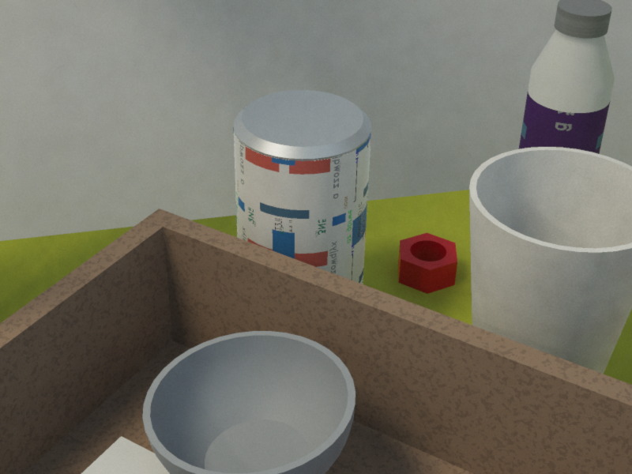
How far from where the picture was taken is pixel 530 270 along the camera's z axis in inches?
16.33

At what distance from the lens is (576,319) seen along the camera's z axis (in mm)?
426

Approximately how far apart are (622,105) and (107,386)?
2.294ft

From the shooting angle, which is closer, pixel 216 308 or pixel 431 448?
pixel 431 448

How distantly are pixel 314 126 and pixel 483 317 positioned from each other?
12.0 cm

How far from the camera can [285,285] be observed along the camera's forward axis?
444mm

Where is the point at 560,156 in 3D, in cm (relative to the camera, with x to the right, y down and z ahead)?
(11.8, -3.9, 47.1)

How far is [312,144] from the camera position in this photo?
442 mm

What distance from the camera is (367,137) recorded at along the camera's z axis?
17.98 inches

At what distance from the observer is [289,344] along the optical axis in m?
0.42

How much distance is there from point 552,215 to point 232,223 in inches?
8.21

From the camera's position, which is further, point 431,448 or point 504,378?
point 431,448

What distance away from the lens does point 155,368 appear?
0.49 m

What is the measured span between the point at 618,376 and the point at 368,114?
1.595ft

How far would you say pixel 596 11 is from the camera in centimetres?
54.4

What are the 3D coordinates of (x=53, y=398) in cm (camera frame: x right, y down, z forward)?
(-11.7, 7.2, 43.6)

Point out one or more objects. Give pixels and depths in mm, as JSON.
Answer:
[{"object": "nut", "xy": [427, 262], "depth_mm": 547}, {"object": "cup", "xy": [547, 277], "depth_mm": 413}]

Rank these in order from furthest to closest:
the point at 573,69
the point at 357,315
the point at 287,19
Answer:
1. the point at 287,19
2. the point at 573,69
3. the point at 357,315
